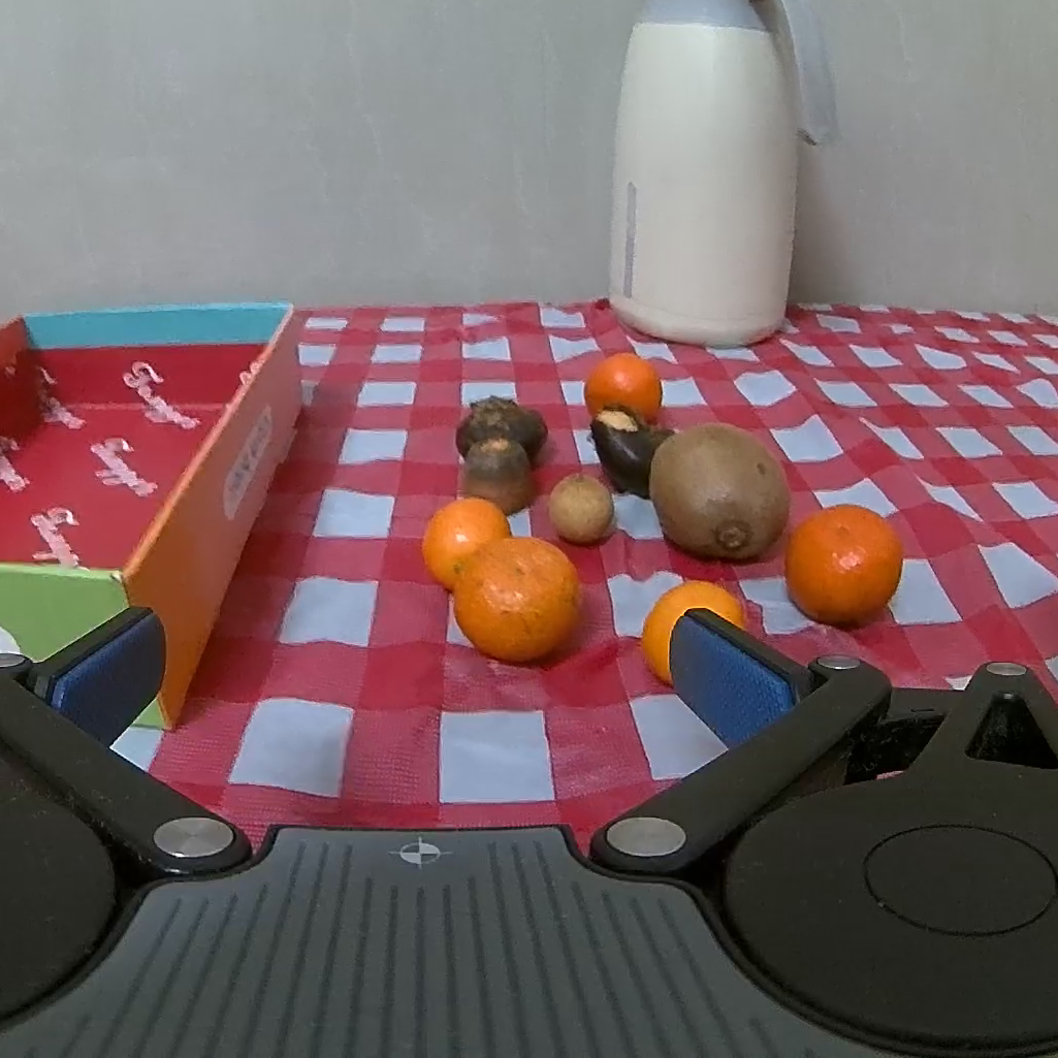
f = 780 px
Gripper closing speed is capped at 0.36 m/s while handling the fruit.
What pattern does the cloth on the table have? Checks
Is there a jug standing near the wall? Yes, a jug stands at the back of the table near the wall.
Planning a pinch grasp on the tan longan located at 581,509: how wide is it (millimeters)? Tell me briefly. Roughly 26 mm.
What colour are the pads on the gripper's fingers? Blue
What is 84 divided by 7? 12
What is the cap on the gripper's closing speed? 0.36 m/s
